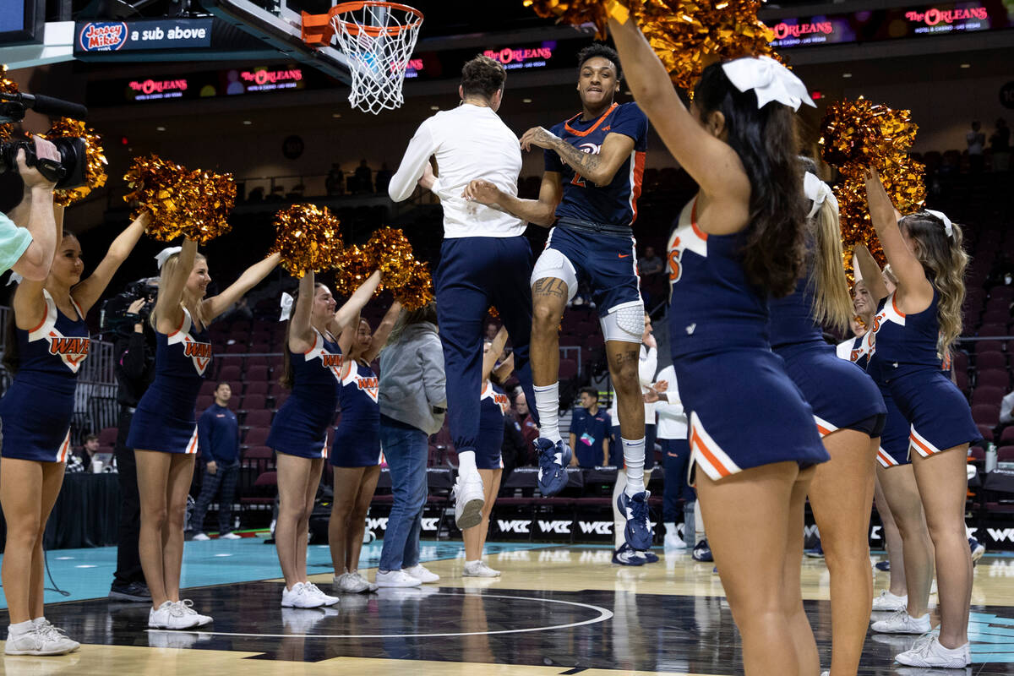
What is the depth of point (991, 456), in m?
11.328
